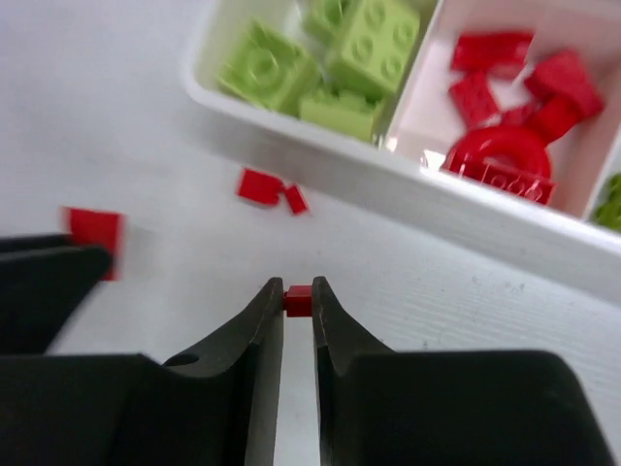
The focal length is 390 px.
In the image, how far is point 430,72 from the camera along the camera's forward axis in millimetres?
199

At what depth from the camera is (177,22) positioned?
230mm

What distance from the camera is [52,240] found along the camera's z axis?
16.4 cm

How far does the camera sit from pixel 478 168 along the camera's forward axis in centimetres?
17.9

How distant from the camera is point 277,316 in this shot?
116 mm

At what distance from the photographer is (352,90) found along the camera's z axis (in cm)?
18.6

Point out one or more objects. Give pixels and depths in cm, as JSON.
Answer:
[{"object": "tiny red brick", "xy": [298, 302], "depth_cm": 12.8}, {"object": "tray", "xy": [320, 160], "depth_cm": 21.4}]

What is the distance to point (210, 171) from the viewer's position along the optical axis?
8.87 inches

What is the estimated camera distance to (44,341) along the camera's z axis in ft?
0.49

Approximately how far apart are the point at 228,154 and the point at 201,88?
2.58 inches

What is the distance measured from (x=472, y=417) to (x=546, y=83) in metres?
0.19

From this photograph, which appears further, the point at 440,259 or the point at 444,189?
the point at 440,259

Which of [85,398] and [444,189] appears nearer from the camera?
[85,398]

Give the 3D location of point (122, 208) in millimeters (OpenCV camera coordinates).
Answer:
(-117, -17, 235)

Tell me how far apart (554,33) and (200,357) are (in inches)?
7.79

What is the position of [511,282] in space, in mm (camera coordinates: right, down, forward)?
(103, 24, 196)

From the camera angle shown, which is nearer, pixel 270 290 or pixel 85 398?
pixel 85 398

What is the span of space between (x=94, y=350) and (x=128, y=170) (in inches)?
4.50
